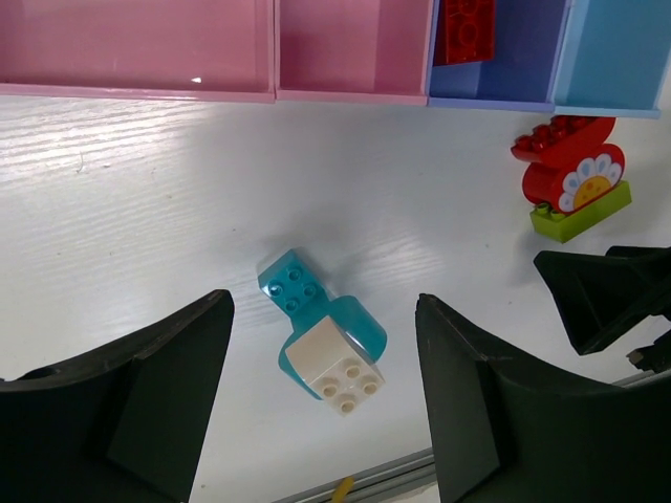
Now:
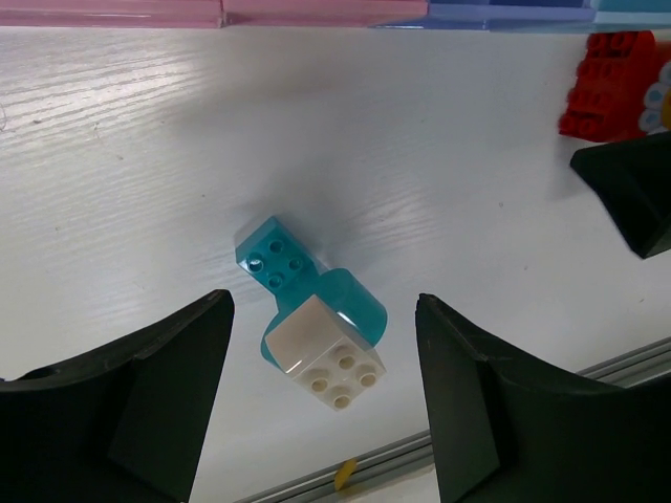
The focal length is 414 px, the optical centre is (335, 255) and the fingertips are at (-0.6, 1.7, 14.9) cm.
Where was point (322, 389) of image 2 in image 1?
[331, 394]
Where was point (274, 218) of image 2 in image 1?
[292, 251]
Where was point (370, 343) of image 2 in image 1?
[372, 359]
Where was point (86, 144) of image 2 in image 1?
[143, 184]
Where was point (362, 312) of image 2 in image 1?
[366, 333]
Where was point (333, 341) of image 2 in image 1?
[343, 355]
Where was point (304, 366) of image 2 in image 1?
[317, 374]
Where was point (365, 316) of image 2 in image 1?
[368, 337]
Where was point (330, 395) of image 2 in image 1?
[338, 400]
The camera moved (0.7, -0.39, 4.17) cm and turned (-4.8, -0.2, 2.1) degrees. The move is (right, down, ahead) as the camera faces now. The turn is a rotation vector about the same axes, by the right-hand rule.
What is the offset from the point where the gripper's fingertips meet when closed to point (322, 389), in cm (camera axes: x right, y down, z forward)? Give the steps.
Same point in image 1: (331, 394)
Lens distortion: small
Without the rotation = (331, 394) rotated by (4.8, 0.2, -2.1) degrees = (337, 356)
Parallax in y = 356 - 389 = -33 px
Pixels from centre = 356 - 255 = 101 px
Depth = (focal length * move down - pixels from centre * move ahead) / parallax = (414 * (-0.39) - 101 * 4.17) / (-33) = (-161.46 - 421.17) / (-33) = -582.63 / (-33) = 17.7 cm
Right of the camera = (x - centre x) * depth / focal length = (322 - 335) * 17.7 / 414 = -0.6 cm
Down from the camera = (y - centre y) * depth / focal length = (389 - 255) * 17.7 / 414 = 5.7 cm
Offset = (right, down, depth) - fingertips = (-0.6, 5.7, 17.7) - (-0.6, 1.7, 14.9) = (0.0, 4.0, 2.8) cm
Is that point where the fingertips would close? no
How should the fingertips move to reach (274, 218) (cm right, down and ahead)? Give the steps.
Same point in image 1: (292, 251)
Lens distortion: small
Without the rotation = (292, 251) rotated by (4.8, 0.2, -2.1) degrees = (293, 218)
Parallax in x = 293 - 274 = 19 px
Pixels from centre = 293 - 335 = -42 px
Depth = (focal length * move right - pixels from centre * move ahead) / parallax = (414 * 0.7 - (-42) * 4.17) / 19 = (289.8 - (-175.14)) / 19 = 464.94 / 19 = 24.5 cm
Right of the camera = (x - centre x) * depth / focal length = (274 - 335) * 24.5 / 414 = -3.6 cm
Down from the camera = (y - centre y) * depth / focal length = (218 - 255) * 24.5 / 414 = -2.2 cm
Offset = (right, down, depth) - fingertips = (-3.6, -2.2, 24.5) - (-0.6, 1.7, 14.9) = (-3.0, -3.9, 9.6) cm
Is that point where the fingertips would close? no
